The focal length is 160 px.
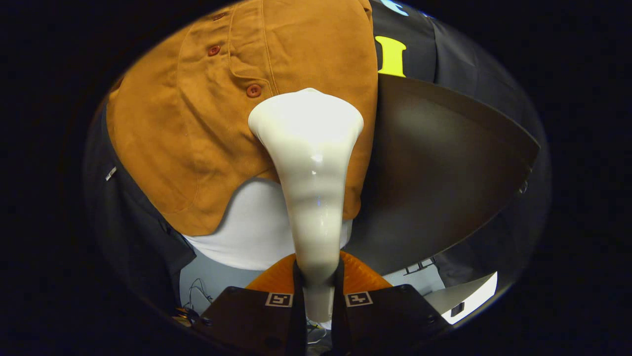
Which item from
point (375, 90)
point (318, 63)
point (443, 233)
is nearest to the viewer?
point (443, 233)

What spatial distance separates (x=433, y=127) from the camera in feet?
0.290

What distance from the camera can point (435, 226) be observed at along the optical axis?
0.325 ft

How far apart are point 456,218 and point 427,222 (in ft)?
0.109

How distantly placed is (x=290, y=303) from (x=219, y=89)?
0.663ft

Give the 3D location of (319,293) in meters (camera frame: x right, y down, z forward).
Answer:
(-0.001, 0.098, 0.100)

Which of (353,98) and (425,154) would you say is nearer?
(425,154)

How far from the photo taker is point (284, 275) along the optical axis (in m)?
0.097

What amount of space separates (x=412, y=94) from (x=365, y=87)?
0.193 ft

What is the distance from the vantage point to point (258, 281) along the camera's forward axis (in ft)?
0.278

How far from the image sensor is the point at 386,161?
0.546ft

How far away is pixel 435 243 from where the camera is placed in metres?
0.096

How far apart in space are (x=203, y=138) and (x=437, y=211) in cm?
23.3

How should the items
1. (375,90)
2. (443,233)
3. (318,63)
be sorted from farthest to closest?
(375,90)
(318,63)
(443,233)

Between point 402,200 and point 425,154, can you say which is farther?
point 402,200

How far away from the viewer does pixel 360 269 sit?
104 millimetres

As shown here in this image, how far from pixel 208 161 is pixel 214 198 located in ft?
0.179

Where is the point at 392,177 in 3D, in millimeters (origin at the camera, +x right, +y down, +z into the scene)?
(77, -9, 160)

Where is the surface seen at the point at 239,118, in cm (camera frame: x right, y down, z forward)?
(-8.0, -7.4, 13.3)

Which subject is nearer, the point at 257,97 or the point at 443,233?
the point at 443,233

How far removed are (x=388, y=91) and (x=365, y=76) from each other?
3.1cm

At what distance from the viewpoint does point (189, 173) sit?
0.487 feet

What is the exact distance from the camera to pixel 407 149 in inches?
5.01
